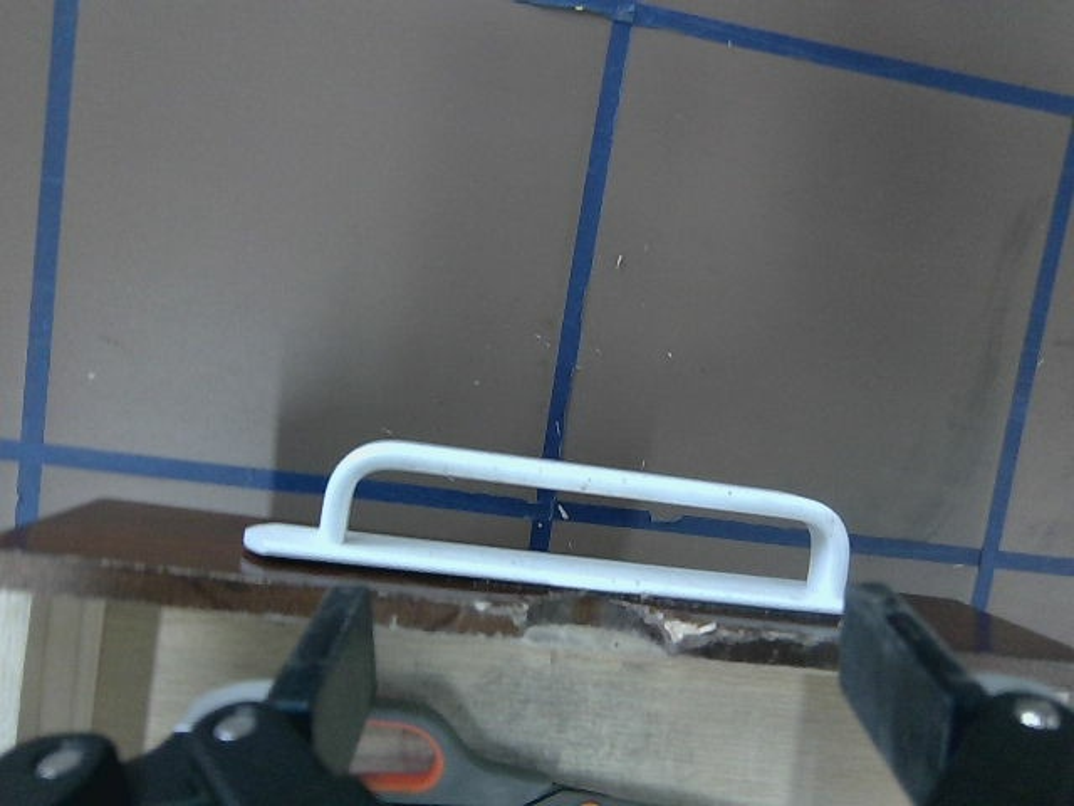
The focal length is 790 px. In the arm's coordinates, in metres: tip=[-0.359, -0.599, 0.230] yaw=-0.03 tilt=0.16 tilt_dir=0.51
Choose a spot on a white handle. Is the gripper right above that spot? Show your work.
White handle: pixel (818, 595)
Spot straight below the gripper: (557, 495)
Gap right in the picture ≈ 0.082 m
Gap up in the picture ≈ -0.035 m
Picture right, in the arm's axes = (cos(yaw), sin(yaw)) = (cos(-0.03), sin(-0.03)) = (1.000, -0.030)
Picture up, in the arm's axes = (-sin(yaw), cos(yaw)) = (0.030, 1.000)
Move = gap right × picture right + gap up × picture up = 0.082 × (1.000, -0.030) + (-0.035) × (0.030, 1.000) = (0.081, -0.037) m
Target = tip + move = (-0.359, -0.599) + (0.081, -0.037) = (-0.278, -0.636) m
Distance to move = √(0.081² + (-0.037)²) = 0.089 m
Lined up (within 0.02 m)? 0.089 ≥ 0.02, so no
